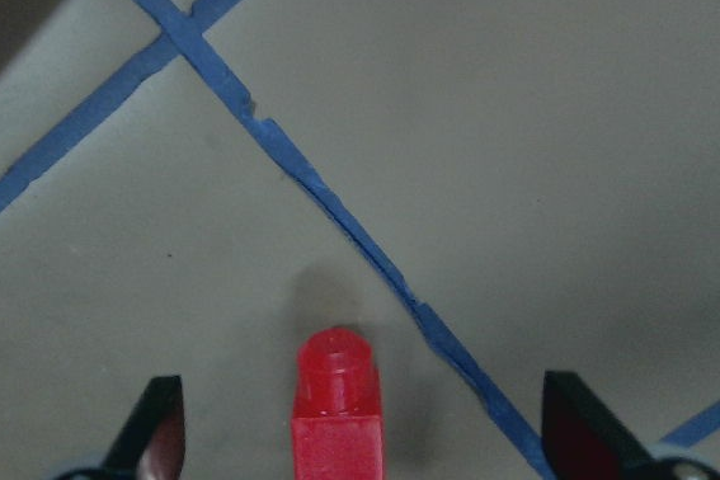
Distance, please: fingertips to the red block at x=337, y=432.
Approximately 45 millimeters.
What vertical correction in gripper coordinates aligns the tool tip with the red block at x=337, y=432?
Down 31 millimeters.
